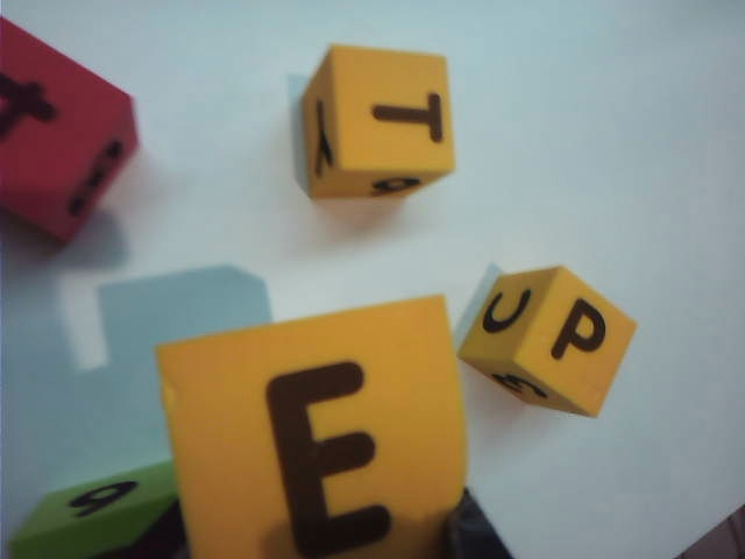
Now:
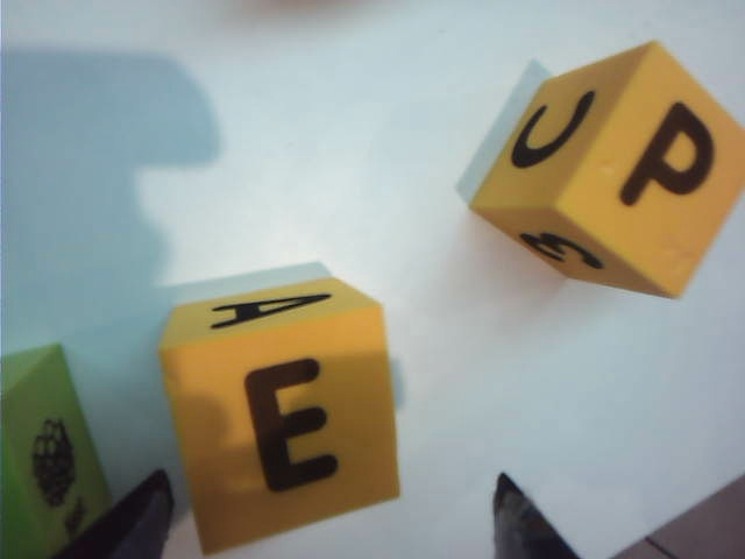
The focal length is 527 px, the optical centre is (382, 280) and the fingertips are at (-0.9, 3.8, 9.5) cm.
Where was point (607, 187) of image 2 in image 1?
[544, 348]
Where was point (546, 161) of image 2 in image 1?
[505, 330]
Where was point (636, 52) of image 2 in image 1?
[551, 271]
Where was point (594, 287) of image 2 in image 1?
[542, 410]
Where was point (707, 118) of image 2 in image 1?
[598, 306]
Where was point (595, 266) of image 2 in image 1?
[542, 395]
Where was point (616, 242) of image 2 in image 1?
[553, 382]
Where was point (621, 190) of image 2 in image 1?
[552, 350]
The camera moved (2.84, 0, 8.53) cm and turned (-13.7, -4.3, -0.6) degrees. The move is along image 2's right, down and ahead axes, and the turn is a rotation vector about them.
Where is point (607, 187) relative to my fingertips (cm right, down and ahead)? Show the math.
Match in image 1: (544, 348)
Lens distortion: small
With the camera's turn undone = (544, 348) rotated by (13.7, 4.3, 0.6) degrees = (588, 223)
Parallax in y = 223 - 187 = 36 px
Pixels from centre = 223 - 280 = -57 px
Depth = (focal length × move down - pixels from centre × move ahead) / parallax = (527 × 0 - (-57) × 8.53) / 36 = (0 - (-486.21)) / 36 = 486.21 / 36 = 13.5 cm
Right of the camera = (x - centre x) × depth / focal length = (607 - 382) × 13.5 / 527 = 5.8 cm
Down from the camera = (y - centre y) × depth / focal length = (187 - 280) × 13.5 / 527 = -2.4 cm
Offset = (right, down, depth) - fingertips = (5.8, -2.4, 13.5) - (-0.9, 3.8, 9.5) = (6.7, -6.2, 4.0) cm
If I closed now, would that point be between the fingertips? no
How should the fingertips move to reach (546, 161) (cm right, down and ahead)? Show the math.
Match in image 1: (505, 330)
Lens distortion: small
With the camera's turn undone = (505, 330) rotated by (13.7, 4.3, 0.6) degrees = (549, 205)
Parallax in y = 205 - 161 = 44 px
Pixels from centre = 205 - 280 = -75 px
Depth = (focal length × move down - pixels from centre × move ahead) / parallax = (527 × 0 - (-75) × 8.53) / 44 = (0 - (-639.75)) / 44 = 639.75 / 44 = 14.5 cm
Right of the camera = (x - centre x) × depth / focal length = (546 - 382) × 14.5 / 527 = 4.5 cm
Down from the camera = (y - centre y) × depth / focal length = (161 - 280) × 14.5 / 527 = -3.3 cm
Offset = (right, down, depth) - fingertips = (4.5, -3.3, 14.5) - (-0.9, 3.8, 9.5) = (5.4, -7.1, 5.0) cm
If I closed now, would that point be between the fingertips? no
